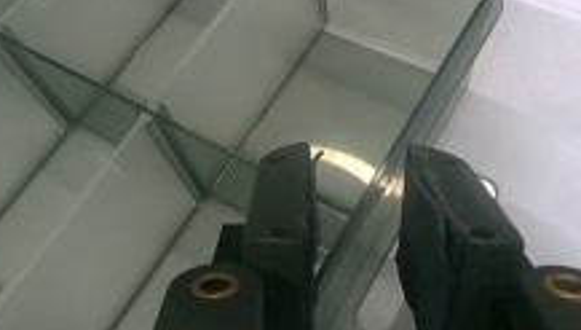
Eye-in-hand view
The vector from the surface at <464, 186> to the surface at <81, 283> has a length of 82mm.
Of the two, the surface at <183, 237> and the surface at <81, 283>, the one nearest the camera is the surface at <81, 283>.
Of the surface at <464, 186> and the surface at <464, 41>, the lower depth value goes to the surface at <464, 186>.
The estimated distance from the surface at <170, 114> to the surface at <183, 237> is 39mm.
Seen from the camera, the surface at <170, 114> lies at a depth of 124mm.
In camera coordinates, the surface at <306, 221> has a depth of 78mm.
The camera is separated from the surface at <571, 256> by 135mm.
